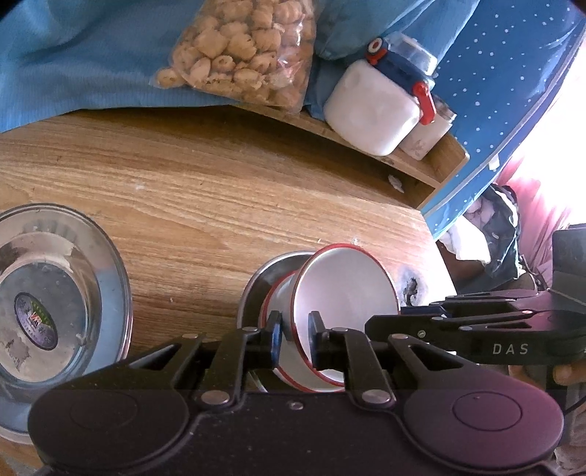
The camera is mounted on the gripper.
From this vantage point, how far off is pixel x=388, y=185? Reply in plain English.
Looks like 0.455 m.
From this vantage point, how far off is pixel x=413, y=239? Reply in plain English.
Looks like 0.388 m.
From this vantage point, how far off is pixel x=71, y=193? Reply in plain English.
Looks like 0.187 m.
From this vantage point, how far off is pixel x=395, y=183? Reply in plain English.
Looks like 0.463 m.
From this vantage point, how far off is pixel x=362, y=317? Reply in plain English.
Looks like 0.182 m.
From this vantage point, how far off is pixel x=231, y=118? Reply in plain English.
Looks like 0.363 m.
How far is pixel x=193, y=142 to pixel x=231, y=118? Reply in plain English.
Approximately 0.094 m.
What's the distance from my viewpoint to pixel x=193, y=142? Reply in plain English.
About 0.299 m.
